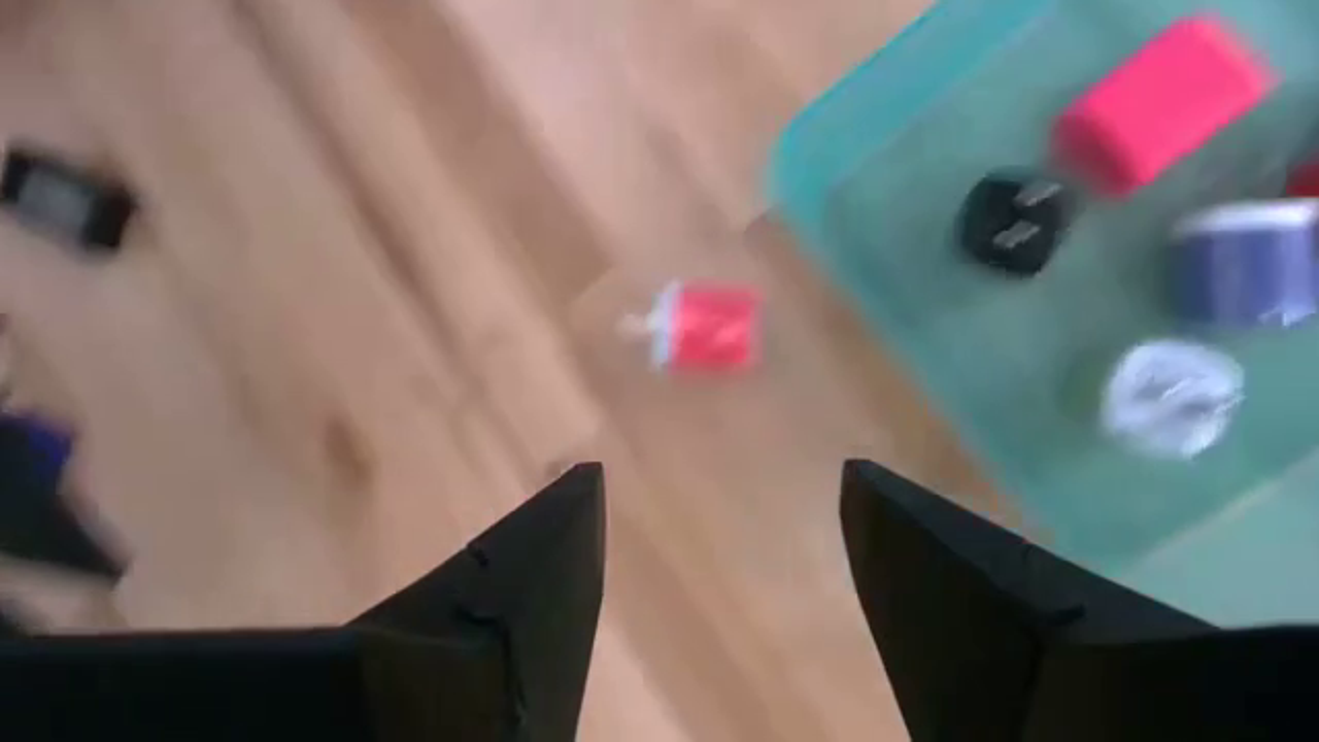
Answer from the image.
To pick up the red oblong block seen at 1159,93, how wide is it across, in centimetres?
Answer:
3.2 cm
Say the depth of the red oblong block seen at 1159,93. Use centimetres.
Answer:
18.5 cm
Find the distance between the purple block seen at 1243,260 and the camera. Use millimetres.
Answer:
188 mm
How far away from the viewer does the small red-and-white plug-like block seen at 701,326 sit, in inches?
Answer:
8.8 in
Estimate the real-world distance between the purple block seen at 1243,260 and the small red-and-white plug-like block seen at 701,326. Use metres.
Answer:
0.158 m
